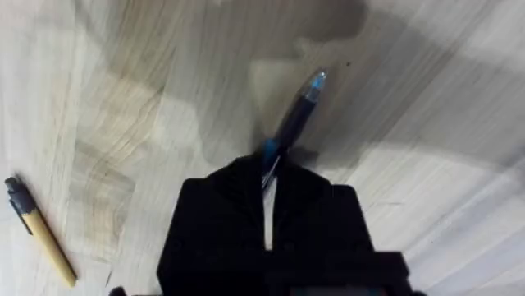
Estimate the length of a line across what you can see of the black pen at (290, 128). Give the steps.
Real span ≈ 1.4 cm
Endpoints: (281, 123), (300, 134)
Span in the image = √((300 − 281)² + (134 − 123)²) = 22 px
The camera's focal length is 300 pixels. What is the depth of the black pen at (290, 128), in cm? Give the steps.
Depth = focal length × real span ÷ span in the image = 300 × 1.4 ÷ 22 = 19.1 cm
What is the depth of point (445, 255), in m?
0.258
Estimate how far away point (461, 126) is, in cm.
18.2
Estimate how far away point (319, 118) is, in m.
0.182
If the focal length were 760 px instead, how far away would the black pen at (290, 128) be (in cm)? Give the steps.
Depth = focal length × real span ÷ span in the image = 760 × 1.4 ÷ 22 = 48.4 cm
